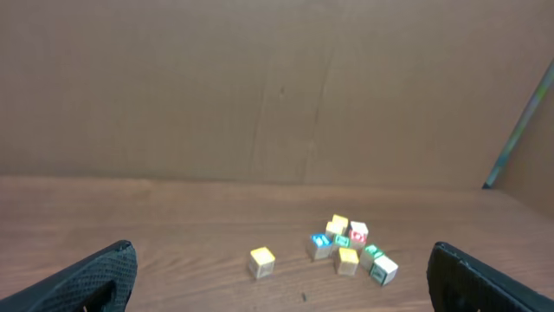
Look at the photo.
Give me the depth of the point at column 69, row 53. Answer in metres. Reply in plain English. The camera sees the point at column 69, row 53 at a depth of 0.520 metres.
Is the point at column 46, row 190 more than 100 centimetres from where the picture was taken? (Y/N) N
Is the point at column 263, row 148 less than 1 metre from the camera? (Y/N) Y
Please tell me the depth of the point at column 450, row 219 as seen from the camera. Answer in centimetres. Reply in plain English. Measured from the camera, the point at column 450, row 219 is 72.0 centimetres away.
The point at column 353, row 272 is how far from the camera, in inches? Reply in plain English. Looking through the camera, the point at column 353, row 272 is about 18.8 inches away.
